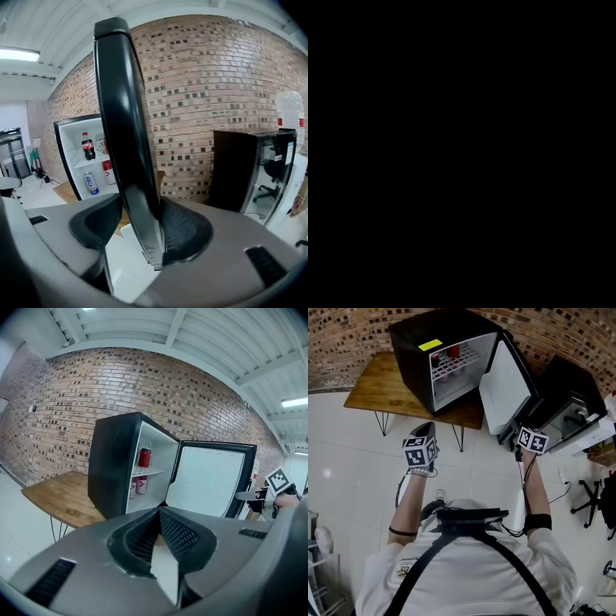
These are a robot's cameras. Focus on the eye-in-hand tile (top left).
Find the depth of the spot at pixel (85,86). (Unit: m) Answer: 0.854 m
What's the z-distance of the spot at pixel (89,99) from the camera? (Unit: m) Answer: 0.898 m
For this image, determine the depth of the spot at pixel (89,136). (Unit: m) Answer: 0.455 m
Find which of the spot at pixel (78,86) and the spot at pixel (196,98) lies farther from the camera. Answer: The spot at pixel (78,86)
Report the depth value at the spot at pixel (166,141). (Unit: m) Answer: 0.865 m
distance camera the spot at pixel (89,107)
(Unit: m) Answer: 0.937 m
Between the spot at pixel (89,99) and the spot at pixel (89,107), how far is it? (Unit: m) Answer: 0.117 m
